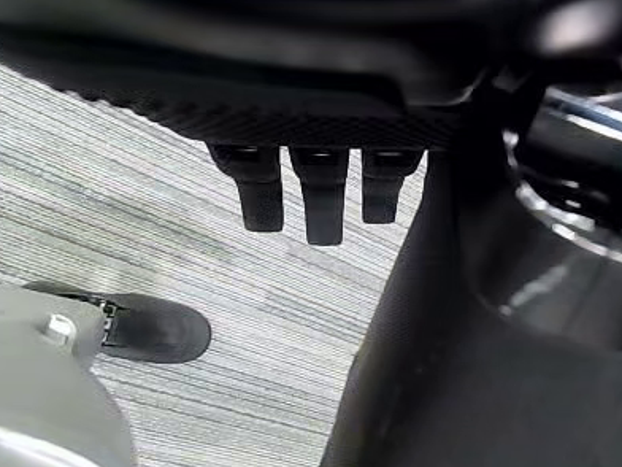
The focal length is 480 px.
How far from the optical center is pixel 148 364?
1.965 ft

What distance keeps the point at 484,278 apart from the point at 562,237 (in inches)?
0.49

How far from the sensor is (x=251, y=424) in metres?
0.638

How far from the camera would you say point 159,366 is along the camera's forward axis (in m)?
0.603

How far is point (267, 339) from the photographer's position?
0.647m

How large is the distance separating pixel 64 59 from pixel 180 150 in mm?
569

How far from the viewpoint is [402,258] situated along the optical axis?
88 mm

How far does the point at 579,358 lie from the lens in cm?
6.3

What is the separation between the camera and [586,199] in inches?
2.53

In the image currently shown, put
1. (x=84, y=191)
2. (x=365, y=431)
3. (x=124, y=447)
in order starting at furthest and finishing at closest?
(x=84, y=191) > (x=124, y=447) > (x=365, y=431)

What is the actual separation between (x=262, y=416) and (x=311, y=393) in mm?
71

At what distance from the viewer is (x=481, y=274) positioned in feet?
0.218

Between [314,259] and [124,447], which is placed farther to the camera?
[314,259]

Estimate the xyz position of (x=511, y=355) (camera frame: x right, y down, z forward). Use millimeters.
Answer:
(29, 18, 66)

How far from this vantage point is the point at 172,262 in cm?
60.8

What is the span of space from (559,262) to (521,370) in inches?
0.70

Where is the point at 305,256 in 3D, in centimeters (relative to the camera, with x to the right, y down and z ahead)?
(-0.6, 3.2, 66.4)

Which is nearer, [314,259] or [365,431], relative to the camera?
[365,431]

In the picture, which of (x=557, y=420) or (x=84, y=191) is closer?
(x=557, y=420)

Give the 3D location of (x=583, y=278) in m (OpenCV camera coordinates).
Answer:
(0.036, 0.006, 0.059)

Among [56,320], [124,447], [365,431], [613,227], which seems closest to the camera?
[613,227]

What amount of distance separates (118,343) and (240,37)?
586 mm

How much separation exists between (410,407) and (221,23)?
6.3 centimetres
